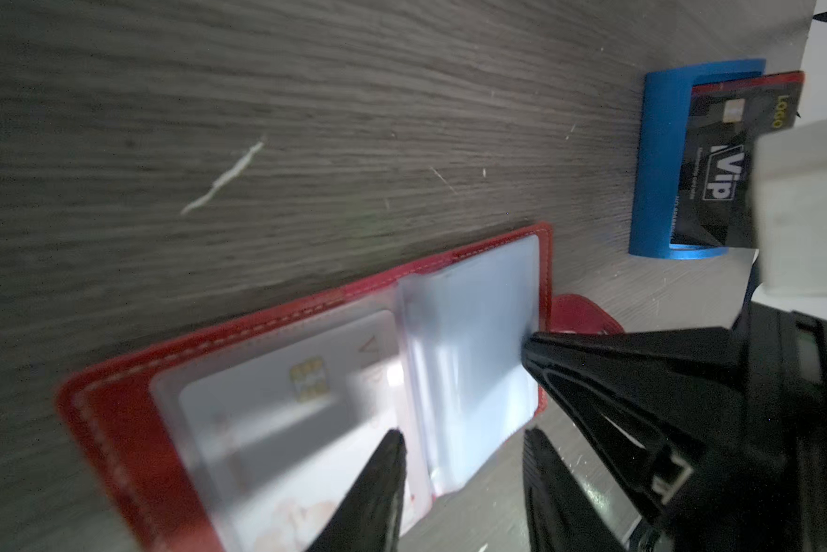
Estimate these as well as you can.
Measured against the claw, the small blue stand seen at (653, 161) lies right.
Relative to the camera, the pale credit card seen at (273, 415) sits at a depth of 8.7 cm.
Measured against the claw, the black VIP card seen at (717, 161) lies right.
The lateral move that lines the hand up with the pale credit card seen at (273, 415) is 5.0 cm to the left.
Looking through the wrist camera, the vertical separation between the gripper's forward line and the pale credit card seen at (273, 415) is 1.6 cm up.
To bring the jaws onto the black VIP card seen at (717, 161) vertically in the wrist view, the gripper should travel 6.0 cm up.
